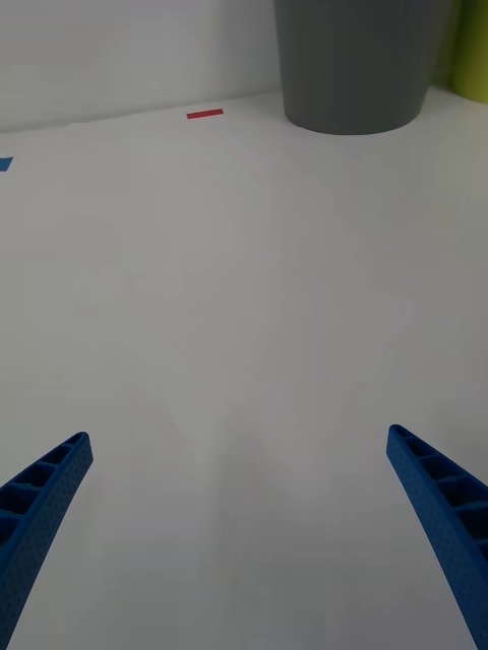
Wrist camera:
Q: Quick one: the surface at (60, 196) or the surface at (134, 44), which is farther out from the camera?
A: the surface at (134, 44)
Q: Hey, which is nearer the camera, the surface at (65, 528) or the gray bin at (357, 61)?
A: the surface at (65, 528)
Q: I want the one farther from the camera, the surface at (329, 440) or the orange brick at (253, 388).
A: not visible
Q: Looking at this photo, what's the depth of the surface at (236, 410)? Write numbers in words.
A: twenty centimetres
